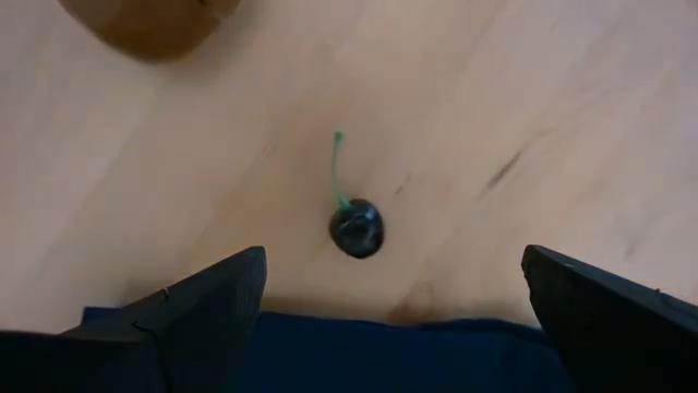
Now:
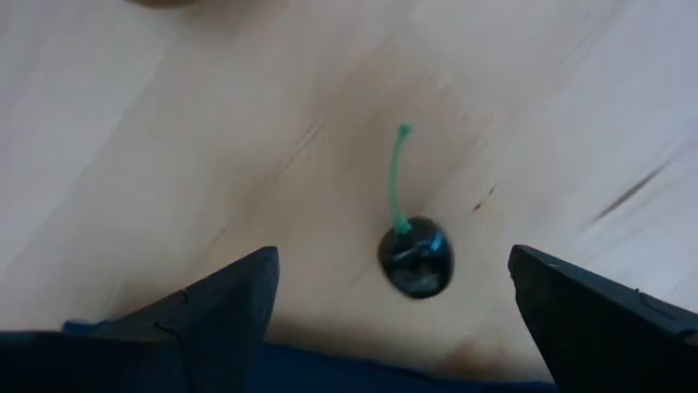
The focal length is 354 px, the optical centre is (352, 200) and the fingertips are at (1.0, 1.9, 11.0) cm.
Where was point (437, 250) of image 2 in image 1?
[371, 219]
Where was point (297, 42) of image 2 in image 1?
[257, 79]
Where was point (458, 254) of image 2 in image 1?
[389, 223]
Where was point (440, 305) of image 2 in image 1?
[379, 261]
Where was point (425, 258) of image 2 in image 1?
[362, 224]
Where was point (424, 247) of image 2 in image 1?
[360, 216]
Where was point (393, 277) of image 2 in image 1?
[342, 244]
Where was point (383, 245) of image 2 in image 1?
[332, 223]
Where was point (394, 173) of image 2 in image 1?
[334, 167]
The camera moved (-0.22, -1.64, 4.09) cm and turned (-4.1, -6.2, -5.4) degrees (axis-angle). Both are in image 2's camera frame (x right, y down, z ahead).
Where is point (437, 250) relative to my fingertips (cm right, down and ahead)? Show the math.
Same point in image 1: (371, 219)
Lens distortion: small
Corrected for the turn = (371, 219) rotated by (4.1, 6.2, 5.4) degrees = (409, 197)
Shift in y = 197 - 250 = -53 px
Pixels from centre = 197 - 200 = -3 px
Depth = (focal length * move down - pixels from centre * move ahead) / shift = (354 * (-1.64) - (-3) * 4.09) / (-53) = (-580.56 - (-12.27)) / (-53) = -568.29 / (-53) = 10.7 cm
Right of the camera = (x - centre x) * depth / focal length = (437 - 352) * 10.7 / 354 = 2.6 cm
Down from the camera = (y - centre y) * depth / focal length = (250 - 200) * 10.7 / 354 = 1.5 cm
From the fingertips = (right, down, depth) - fingertips = (2.6, 1.5, 10.7) - (1.0, 1.9, 11.0) = (1.6, -0.4, -0.3) cm
Between the fingers? yes
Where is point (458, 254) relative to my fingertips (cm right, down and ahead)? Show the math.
Same point in image 1: (389, 223)
Lens distortion: small
Corrected for the turn = (389, 223) rotated by (4.1, 6.2, 5.4) degrees = (427, 203)
Shift in y = 203 - 254 = -51 px
Pixels from centre = 203 - 200 = 3 px
Depth = (focal length * move down - pixels from centre * move ahead) / shift = (354 * (-1.64) - 3 * 4.09) / (-51) = (-580.56 - 12.27) / (-51) = -592.83 / (-51) = 11.6 cm
Right of the camera = (x - centre x) * depth / focal length = (458 - 352) * 11.6 / 354 = 3.5 cm
Down from the camera = (y - centre y) * depth / focal length = (254 - 200) * 11.6 / 354 = 1.8 cm
From the fingertips = (right, down, depth) - fingertips = (3.5, 1.8, 11.6) - (1.0, 1.9, 11.0) = (2.5, -0.1, 0.6) cm
Between the fingers? maybe
